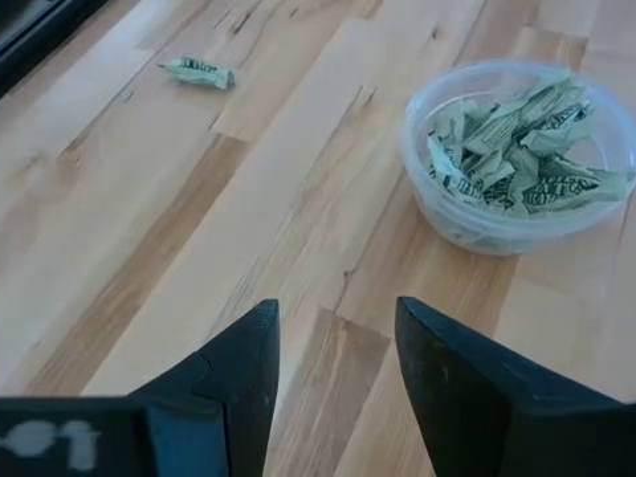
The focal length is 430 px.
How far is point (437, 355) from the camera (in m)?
0.080
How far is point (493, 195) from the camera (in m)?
0.204
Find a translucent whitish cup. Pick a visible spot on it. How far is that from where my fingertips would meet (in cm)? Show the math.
Where the fingertips would meet: at (342, 318), depth ≈ 11.0 cm
Translucent whitish cup: at (432, 199), depth ≈ 19.5 cm
Forward = object depth − fingertip depth = 19.5 − 11.0 = 8.5 cm
Right of the fingertips ≈ 4.9 cm
Down from the fingertips ≈ -3.9 cm
Straight-line distance = √(forward² + right² + down²) = √(8.5² + 4.9² + (-3.9)²) = 10.6 cm
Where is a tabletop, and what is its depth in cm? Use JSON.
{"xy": [141, 265], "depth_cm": 25.3}
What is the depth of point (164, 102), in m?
0.321
